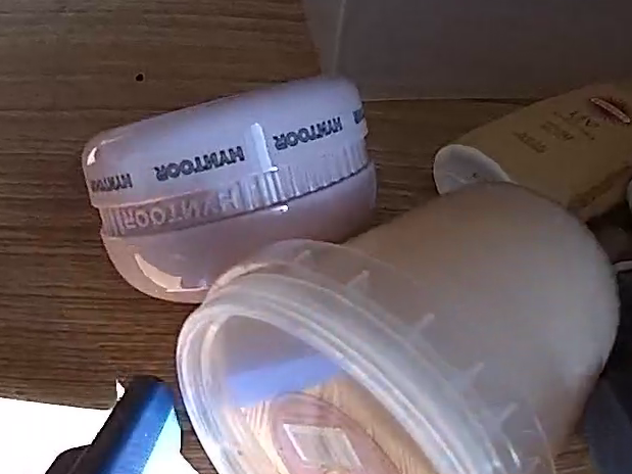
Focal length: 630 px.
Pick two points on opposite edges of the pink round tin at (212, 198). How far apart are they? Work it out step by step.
Physical size ≈ 5.7 cm
Opposite edges: (100, 230), (371, 154)
Size in the image = sqrt((371 - 100)^2 + (230 - 154)^2) = 281 px
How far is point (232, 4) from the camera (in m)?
0.229
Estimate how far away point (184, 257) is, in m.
0.111
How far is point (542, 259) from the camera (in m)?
0.100
